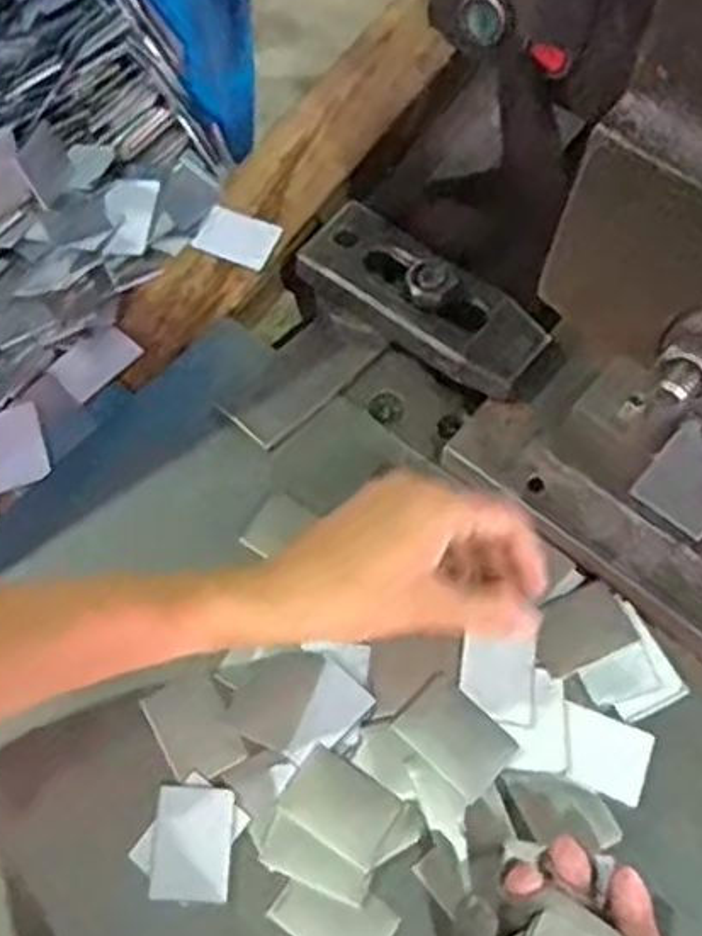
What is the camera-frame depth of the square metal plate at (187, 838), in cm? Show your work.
Opposite edges: (192, 785), (192, 903)
True size across the line of sight ≈ 5.2 cm
Apparent size = 903 − 785 = 118 px
Focal length ≈ 970 px
Depth = focal length × true size / apparent size = 970 × 5.2 / 118 = 42.7 cm
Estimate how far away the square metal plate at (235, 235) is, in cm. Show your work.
Opposite edges: (200, 225), (272, 252)
True size across the line of sight ≈ 4.7 cm
Apparent size = √((272 − 200)² + (252 − 225)²) = 77 px
Depth = focal length × true size / apparent size = 970 × 4.7 / 77 = 59.2 cm
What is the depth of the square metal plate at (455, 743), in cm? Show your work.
Opposite edges: (415, 698), (496, 778)
True size across the line of sight ≈ 5.2 cm
Apparent size = √((496 − 415)² + (778 − 698)²) = 114 px
Depth = focal length × true size / apparent size = 970 × 5.2 / 114 = 44.2 cm
